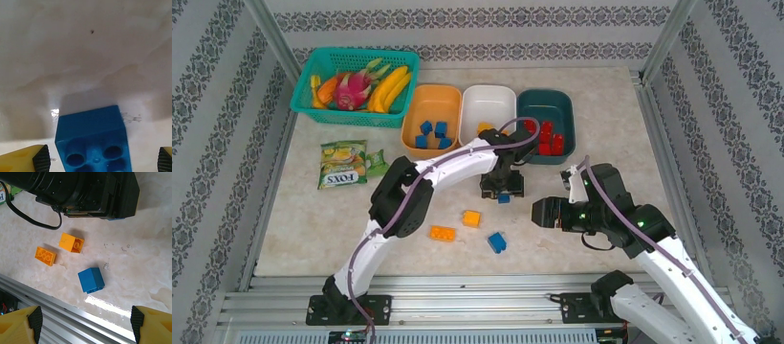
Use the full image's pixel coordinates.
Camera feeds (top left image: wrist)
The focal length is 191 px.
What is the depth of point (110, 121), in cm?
8.7
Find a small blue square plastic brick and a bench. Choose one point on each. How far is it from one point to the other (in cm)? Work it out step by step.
Small blue square plastic brick: at (94, 147), depth ≈ 8.3 cm
Bench: at (96, 40), depth ≈ 8.4 cm
Offset across the image ≈ 4.7 cm
Depth offset = 8.4 - 8.3 = 0.1 cm
Distance = sqrt(offset across the image^2 + depth offset^2) = sqrt(4.7^2 + 0.1^2) = 4.7 cm
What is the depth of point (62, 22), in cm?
7.9
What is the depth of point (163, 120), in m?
0.109
